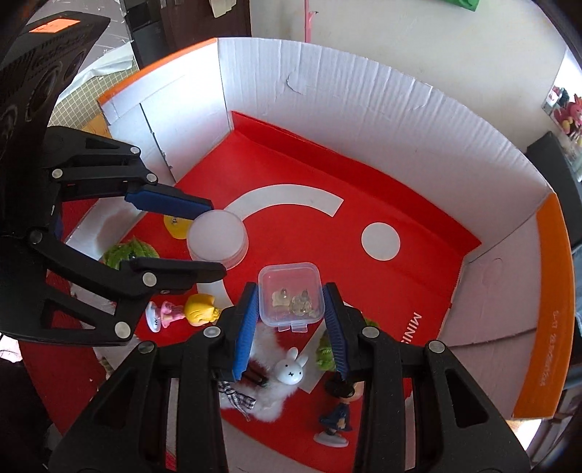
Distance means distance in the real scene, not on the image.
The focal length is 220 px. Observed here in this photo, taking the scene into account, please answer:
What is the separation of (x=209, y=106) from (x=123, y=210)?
0.122 m

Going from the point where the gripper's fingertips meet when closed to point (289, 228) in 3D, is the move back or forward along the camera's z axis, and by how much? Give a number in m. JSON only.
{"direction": "forward", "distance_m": 0.040}

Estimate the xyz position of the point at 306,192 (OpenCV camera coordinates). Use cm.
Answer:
(1.4, -3.3, 18.4)

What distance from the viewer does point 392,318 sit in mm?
136

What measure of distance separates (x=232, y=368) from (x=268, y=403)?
0.186ft

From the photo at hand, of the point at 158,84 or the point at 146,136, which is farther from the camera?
the point at 146,136

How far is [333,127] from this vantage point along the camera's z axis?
156 mm

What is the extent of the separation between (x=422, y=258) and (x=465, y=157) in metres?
0.085

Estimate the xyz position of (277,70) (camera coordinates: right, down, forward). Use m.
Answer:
(-0.009, -0.123, 0.139)

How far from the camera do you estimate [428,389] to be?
1.89 inches

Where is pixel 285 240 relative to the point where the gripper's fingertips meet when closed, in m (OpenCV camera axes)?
(-0.004, -0.030, 0.036)

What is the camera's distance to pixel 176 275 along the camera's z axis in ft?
0.332

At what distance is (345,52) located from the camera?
0.345 ft

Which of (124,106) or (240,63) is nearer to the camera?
(124,106)

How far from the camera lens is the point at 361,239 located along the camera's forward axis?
165 mm

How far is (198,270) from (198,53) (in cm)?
16.5

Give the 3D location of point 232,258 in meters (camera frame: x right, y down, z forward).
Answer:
(-0.033, 0.015, 0.128)

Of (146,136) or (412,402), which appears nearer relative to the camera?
(412,402)

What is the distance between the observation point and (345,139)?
0.158 meters

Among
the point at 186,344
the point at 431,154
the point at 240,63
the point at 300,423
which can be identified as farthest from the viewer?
the point at 240,63

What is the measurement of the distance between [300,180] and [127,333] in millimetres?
167

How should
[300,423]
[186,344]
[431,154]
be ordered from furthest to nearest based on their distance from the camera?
[431,154]
[300,423]
[186,344]

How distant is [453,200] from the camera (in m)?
0.131

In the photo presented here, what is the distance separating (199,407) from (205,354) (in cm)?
2.2

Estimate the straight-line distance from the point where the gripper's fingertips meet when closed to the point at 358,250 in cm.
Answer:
6.4

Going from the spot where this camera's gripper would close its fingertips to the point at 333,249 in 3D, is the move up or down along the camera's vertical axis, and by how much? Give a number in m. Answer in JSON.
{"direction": "up", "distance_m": 0.024}

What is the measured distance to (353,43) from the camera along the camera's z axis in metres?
0.832
